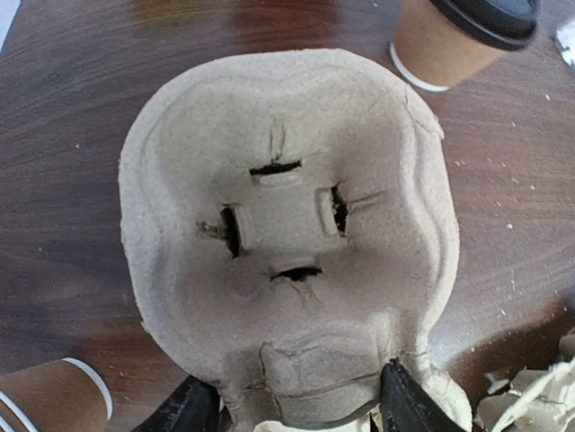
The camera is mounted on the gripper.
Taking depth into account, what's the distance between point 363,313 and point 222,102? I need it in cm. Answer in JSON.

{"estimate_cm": 8.0}

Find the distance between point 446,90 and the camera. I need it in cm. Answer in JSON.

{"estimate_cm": 20.8}

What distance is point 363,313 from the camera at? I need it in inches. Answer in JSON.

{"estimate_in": 3.5}

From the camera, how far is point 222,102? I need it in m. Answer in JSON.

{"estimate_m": 0.089}

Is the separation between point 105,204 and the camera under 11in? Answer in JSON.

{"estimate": true}

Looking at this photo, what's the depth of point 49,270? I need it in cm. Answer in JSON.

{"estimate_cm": 17.8}

